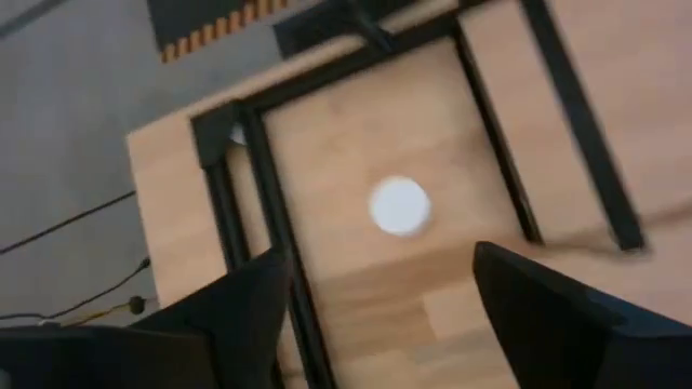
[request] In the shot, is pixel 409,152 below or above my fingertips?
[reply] above
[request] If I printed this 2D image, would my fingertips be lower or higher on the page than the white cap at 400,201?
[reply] lower
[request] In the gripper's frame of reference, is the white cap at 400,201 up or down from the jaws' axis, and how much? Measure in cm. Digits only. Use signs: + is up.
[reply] -5.9
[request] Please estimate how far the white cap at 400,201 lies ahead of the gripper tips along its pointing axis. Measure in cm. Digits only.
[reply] 21.0
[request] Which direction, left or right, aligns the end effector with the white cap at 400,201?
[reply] right
